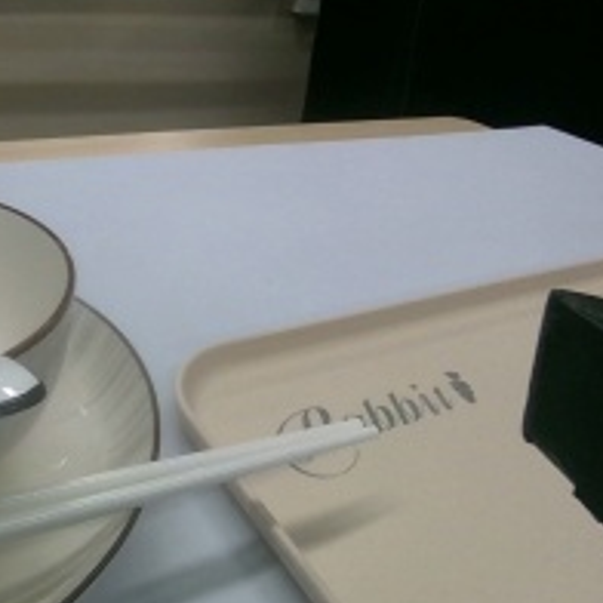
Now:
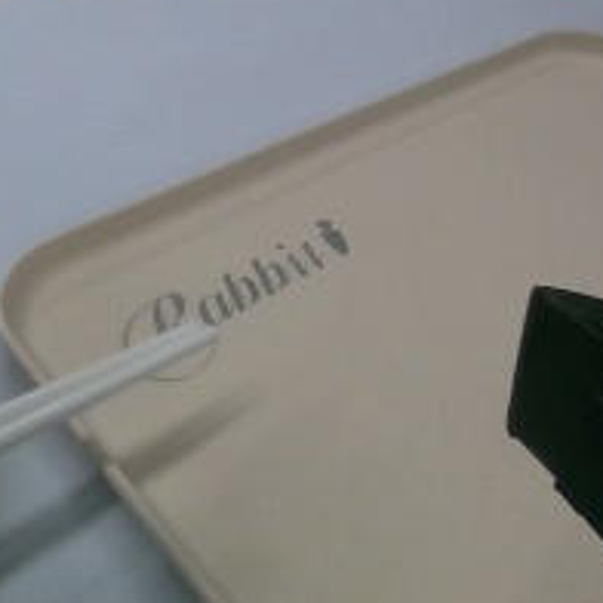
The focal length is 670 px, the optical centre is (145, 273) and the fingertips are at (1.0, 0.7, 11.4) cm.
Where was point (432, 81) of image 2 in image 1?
[553, 272]
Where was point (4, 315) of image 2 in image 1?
[184, 394]
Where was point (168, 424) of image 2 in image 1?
[316, 511]
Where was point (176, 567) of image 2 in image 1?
out of view
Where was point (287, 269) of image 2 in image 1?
[420, 406]
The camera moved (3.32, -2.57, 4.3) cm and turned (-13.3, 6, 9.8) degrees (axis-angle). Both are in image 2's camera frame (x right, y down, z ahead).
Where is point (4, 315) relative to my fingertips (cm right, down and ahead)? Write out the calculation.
Same point in image 1: (184, 394)
Lens distortion: small
Without the rotation = (184, 394) rotated by (13.3, -6, -9.8) degrees = (120, 235)
Shift in x = 120 - 4 = 116 px
Pixels from centre = 120 - 145 = -25 px
Depth = (focal length * move right - pixels from centre * move ahead) / shift = (670 * 3.32 - (-25) * 4.3) / 116 = (2224.4 - (-107.5)) / 116 = 2331.9 / 116 = 20.1 cm
Right of the camera = (x - centre x) * depth / focal length = (4 - 145) * 20.1 / 670 = -4.2 cm
Down from the camera = (y - centre y) * depth / focal length = (315 - 273) * 20.1 / 670 = 1.3 cm
From the fingertips = (right, down, depth) - fingertips = (-4.2, 1.3, 20.1) - (1.0, 0.7, 11.4) = (-5.2, 0.6, 8.7) cm
Is that point where the fingertips would close? no
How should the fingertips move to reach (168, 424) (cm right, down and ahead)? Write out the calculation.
Same point in image 1: (316, 511)
Lens distortion: small
Without the rotation = (316, 511) rotated by (13.3, -6, -9.8) degrees = (259, 320)
Shift in y = 320 - 424 = -104 px
Pixels from centre = 320 - 273 = 47 px
Depth = (focal length * move down - pixels from centre * move ahead) / shift = (670 * (-2.57) - 47 * 4.3) / (-104) = (-1721.9 - 202.1) / (-104) = -1924 / (-104) = 18.5 cm
Right of the camera = (x - centre x) * depth / focal length = (168 - 145) * 18.5 / 670 = 0.6 cm
Down from the camera = (y - centre y) * depth / focal length = (424 - 273) * 18.5 / 670 = 4.2 cm
From the fingertips = (right, down, depth) - fingertips = (0.6, 4.2, 18.5) - (1.0, 0.7, 11.4) = (-0.4, 3.5, 7.1) cm
Is that point where the fingertips would close? no
